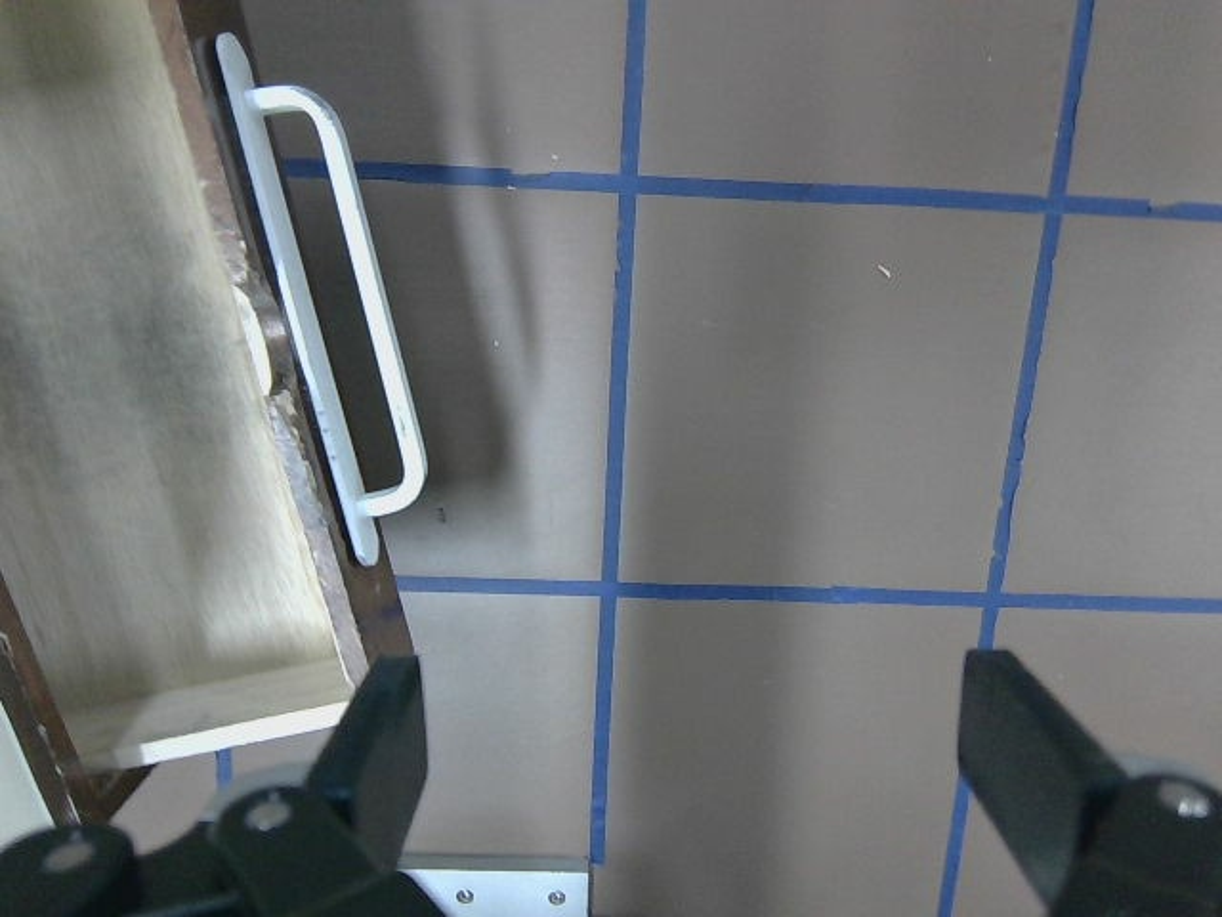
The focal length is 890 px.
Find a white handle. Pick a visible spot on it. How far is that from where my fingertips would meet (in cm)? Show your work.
Where the fingertips would meet: at (690, 672), depth ≈ 15.9 cm
White handle: at (252, 104), depth ≈ 32.4 cm
Ahead = object depth − fingertip depth = 32.4 − 15.9 = 16.5 cm
Right of the fingertips ≈ -14.7 cm
Down from the fingertips ≈ -16.6 cm
Straight-line distance = √(ahead² + right² + down²) = √(16.5² + (-14.7)² + (-16.6)²) = 27.6 cm
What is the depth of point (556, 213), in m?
0.49
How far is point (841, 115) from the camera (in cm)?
48.0
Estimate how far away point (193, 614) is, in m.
0.41
